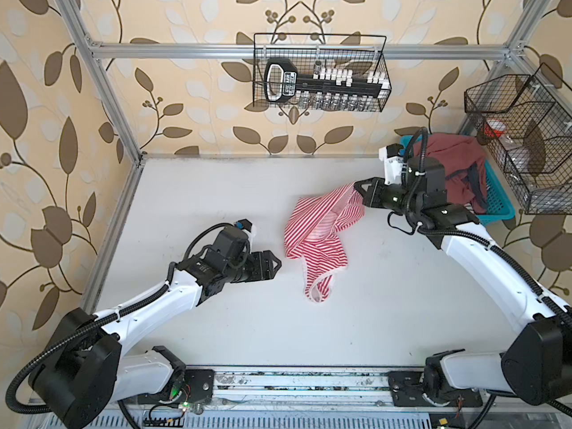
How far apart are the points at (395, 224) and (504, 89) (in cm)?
60.5
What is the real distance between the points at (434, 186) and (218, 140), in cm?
80.3
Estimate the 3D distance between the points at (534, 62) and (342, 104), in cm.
51.5
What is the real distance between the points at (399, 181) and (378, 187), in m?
0.057
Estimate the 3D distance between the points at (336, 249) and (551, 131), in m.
0.593
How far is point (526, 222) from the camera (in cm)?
90.7
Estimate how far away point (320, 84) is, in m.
0.846
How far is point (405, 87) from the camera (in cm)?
104.3
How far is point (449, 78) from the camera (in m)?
1.014
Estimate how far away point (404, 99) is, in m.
1.068
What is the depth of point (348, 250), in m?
0.993
